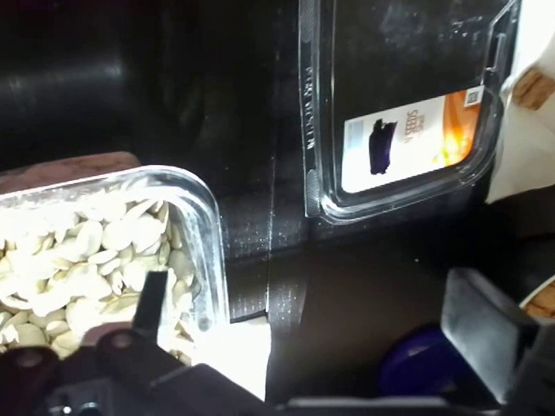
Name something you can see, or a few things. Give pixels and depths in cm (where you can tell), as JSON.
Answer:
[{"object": "clear square plastic container", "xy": [211, 251]}, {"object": "printed label", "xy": [410, 142], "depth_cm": 32.8}]

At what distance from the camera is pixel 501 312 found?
0.137 m

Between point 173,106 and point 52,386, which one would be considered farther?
point 173,106

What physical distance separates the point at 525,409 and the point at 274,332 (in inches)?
11.87

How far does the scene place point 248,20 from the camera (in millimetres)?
249

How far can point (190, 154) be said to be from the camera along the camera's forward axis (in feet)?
0.900

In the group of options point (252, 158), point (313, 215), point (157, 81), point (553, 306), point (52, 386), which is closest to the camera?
point (52, 386)

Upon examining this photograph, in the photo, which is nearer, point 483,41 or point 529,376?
point 529,376

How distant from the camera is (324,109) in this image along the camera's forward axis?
292mm

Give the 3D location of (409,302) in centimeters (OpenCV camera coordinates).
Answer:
(10.4, 7.6, 42.4)

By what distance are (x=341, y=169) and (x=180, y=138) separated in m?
0.104

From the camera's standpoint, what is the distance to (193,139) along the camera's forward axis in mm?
270

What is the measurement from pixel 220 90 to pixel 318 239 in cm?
12.9

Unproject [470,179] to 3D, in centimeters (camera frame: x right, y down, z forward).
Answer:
(12.9, -1.9, 36.7)

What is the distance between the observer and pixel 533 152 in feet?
1.231

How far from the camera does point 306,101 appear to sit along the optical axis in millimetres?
285

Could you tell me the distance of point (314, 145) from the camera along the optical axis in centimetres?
30.3

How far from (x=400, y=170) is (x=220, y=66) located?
142mm
